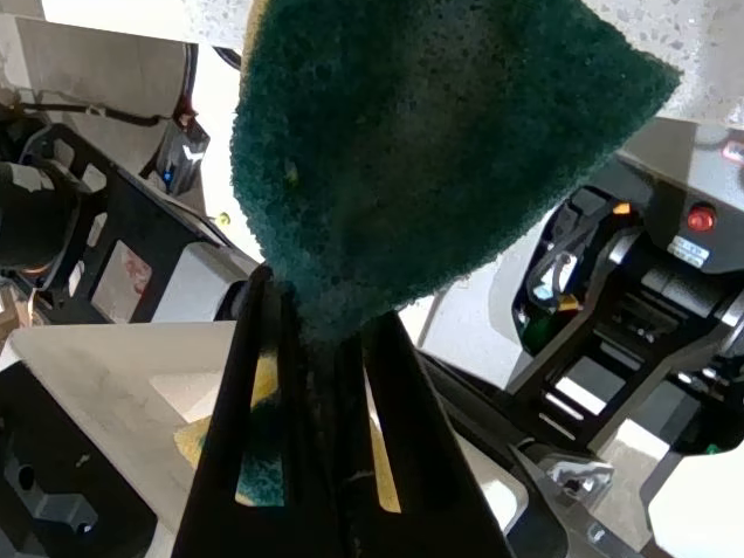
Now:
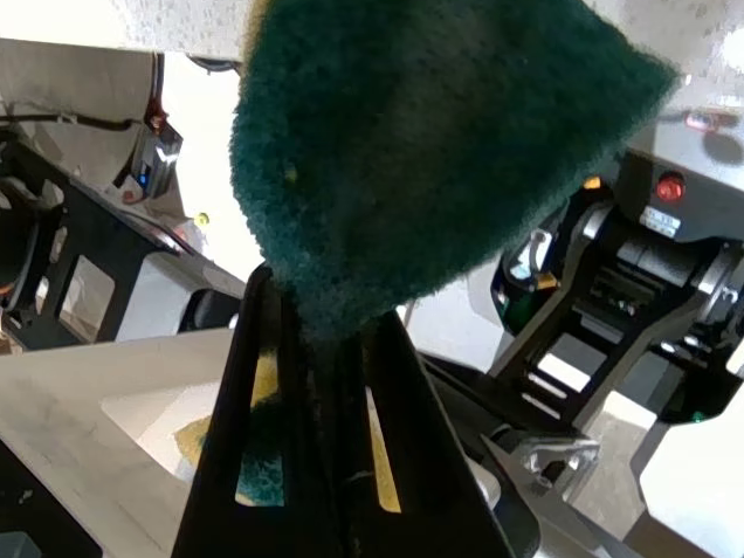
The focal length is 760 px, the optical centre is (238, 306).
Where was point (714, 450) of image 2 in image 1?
[727, 485]
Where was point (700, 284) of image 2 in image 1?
[723, 316]
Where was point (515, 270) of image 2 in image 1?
[537, 291]
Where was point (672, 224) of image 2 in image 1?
[700, 254]
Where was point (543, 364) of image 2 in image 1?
[561, 385]
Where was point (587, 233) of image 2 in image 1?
[613, 258]
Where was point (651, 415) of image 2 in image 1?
[663, 445]
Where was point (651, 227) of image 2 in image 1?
[678, 256]
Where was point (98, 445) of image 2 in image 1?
[150, 419]
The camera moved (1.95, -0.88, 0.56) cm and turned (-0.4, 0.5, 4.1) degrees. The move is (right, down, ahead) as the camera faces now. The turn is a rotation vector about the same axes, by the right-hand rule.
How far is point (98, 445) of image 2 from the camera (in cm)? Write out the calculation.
Match in image 1: (150, 419)
Lens distortion: small
Without the rotation = (150, 419) rotated by (0.4, -0.5, -4.1) degrees = (151, 420)
Shift in x = 151 - 98 = 53 px
Pixels from centre = 151 - 238 = -87 px
Depth = (focal length × move right - pixels from centre × move ahead) / shift = (760 × 1.95 - (-87) × 0.56) / 53 = (1482 - (-48.72)) / 53 = 1530.72 / 53 = 28.9 cm
